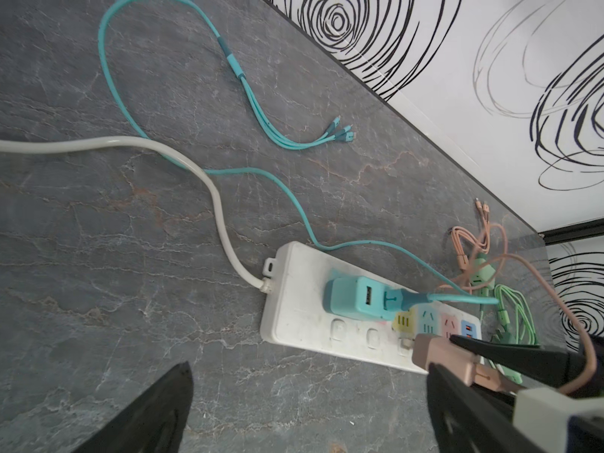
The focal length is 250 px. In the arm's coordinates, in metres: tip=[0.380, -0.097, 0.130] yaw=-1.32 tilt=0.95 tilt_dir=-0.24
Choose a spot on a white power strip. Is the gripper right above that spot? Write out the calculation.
White power strip: pixel (298, 324)
Where the gripper would land: (220, 346)
Error right in the image ≈ 0.052 m
Error up in the image ≈ 0.014 m
Image right, in the arm's axes = (cos(yaw), sin(yaw)) = (cos(-1.32), sin(-1.32)) = (0.248, -0.969)
Image up, in the arm's axes = (-sin(yaw), cos(yaw)) = (0.969, 0.248)
Move = error right × image right + error up × image up = 0.052 × (0.248, -0.969) + 0.014 × (0.969, 0.248) = (0.026, -0.047) m
New position = tip + move = (0.380, -0.097) + (0.026, -0.047) = (0.406, -0.144) m
Length of the move = √(0.026² + (-0.047)²) = 0.054 m
Lined up (within 0.02 m)? 0.054 ≥ 0.02, so no
